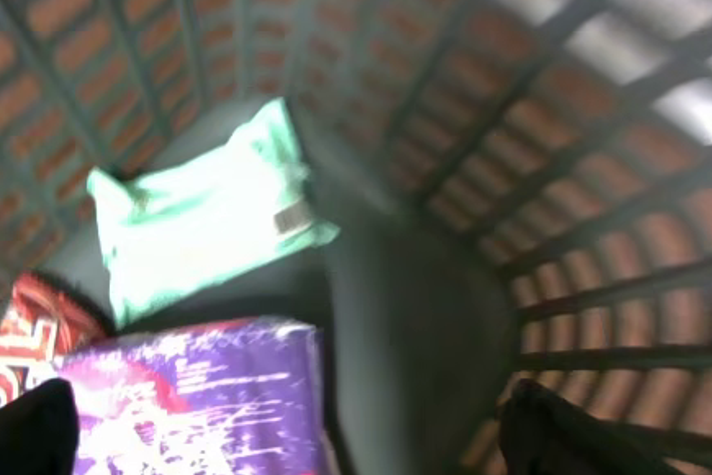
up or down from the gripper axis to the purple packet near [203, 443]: down
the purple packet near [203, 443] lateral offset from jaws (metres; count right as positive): -0.034
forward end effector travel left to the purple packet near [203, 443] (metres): 0.084
